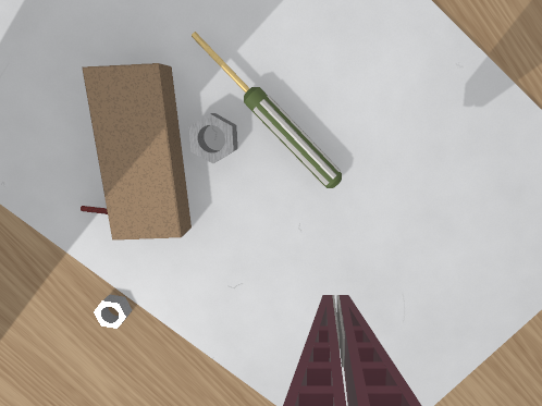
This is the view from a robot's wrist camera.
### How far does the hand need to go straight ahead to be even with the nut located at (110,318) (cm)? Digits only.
10.1

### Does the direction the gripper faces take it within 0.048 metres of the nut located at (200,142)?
No

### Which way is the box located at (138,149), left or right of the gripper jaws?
left

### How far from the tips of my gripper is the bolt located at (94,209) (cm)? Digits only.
18.2

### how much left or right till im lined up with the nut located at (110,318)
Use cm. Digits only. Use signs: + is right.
-15.1

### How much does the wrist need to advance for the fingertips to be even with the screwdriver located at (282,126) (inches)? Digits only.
3.5

